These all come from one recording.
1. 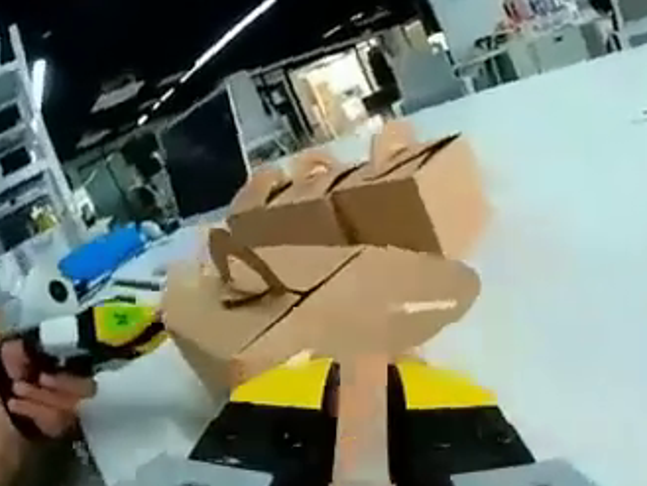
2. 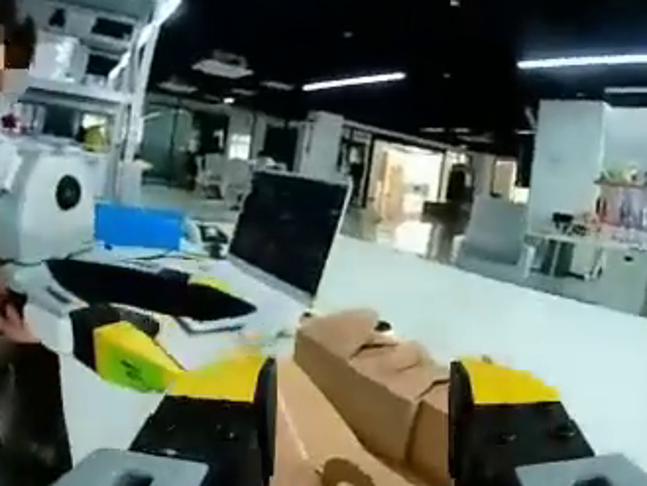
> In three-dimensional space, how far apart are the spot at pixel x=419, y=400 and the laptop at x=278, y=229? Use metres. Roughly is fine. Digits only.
0.58
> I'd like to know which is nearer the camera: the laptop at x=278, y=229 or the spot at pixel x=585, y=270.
laptop at x=278, y=229
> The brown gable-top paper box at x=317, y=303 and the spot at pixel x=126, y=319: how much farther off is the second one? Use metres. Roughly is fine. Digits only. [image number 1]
0.08
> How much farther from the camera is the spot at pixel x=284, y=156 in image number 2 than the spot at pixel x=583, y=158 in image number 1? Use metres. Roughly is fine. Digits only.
5.06
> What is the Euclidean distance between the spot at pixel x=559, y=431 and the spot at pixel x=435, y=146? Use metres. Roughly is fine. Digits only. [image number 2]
5.40
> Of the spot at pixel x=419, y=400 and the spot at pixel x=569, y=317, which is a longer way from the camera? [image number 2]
spot at pixel x=569, y=317
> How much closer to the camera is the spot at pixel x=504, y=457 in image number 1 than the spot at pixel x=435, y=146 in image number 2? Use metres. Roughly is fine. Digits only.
5.05
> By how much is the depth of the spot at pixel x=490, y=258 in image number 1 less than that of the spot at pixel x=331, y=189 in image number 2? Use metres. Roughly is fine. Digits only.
0.48
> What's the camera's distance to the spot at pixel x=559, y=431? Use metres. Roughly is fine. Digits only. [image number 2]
0.07
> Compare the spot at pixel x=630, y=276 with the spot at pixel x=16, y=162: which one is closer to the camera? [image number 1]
spot at pixel x=630, y=276
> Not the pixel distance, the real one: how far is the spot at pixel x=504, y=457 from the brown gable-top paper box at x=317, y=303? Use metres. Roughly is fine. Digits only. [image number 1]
0.13
